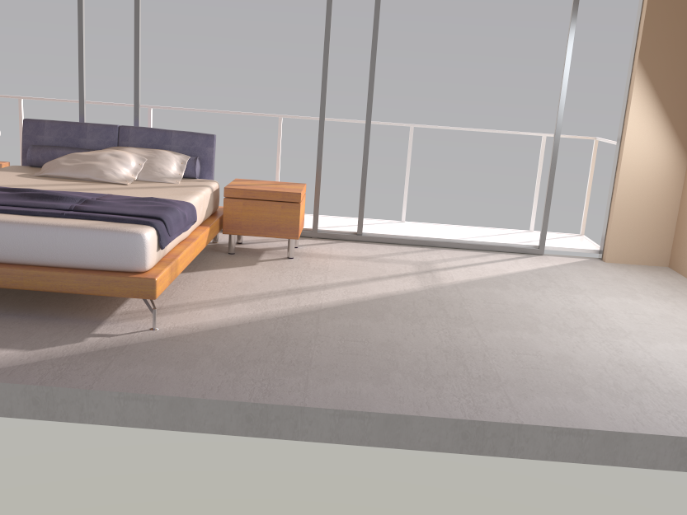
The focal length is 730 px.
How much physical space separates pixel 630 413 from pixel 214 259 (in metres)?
3.42

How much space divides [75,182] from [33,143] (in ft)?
3.45

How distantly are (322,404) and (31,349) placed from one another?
62.4 inches

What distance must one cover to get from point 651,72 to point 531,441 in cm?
428

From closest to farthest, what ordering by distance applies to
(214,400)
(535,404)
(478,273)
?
(214,400)
(535,404)
(478,273)

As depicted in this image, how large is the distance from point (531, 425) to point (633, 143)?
4.03m

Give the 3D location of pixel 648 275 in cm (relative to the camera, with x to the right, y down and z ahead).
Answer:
(266, 16, 640)

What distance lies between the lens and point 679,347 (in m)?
4.58

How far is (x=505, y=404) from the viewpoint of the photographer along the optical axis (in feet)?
11.6

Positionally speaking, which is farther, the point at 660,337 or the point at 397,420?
the point at 660,337

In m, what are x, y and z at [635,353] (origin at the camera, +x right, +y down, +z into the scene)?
(1.74, 0.58, 4.40)

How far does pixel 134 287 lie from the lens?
4.14 m

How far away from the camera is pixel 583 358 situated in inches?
167

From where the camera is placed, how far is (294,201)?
590 cm

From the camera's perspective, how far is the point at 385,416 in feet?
11.0

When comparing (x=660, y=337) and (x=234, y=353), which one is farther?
(x=660, y=337)

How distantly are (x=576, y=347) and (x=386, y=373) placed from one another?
1.34 m

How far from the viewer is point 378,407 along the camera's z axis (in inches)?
134

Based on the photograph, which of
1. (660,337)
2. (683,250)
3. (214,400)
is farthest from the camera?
(683,250)

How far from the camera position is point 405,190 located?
7.56 m

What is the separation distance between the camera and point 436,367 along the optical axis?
3955 mm

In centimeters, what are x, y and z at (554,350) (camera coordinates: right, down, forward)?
(125, 55, 435)

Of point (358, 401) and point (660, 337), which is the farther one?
point (660, 337)
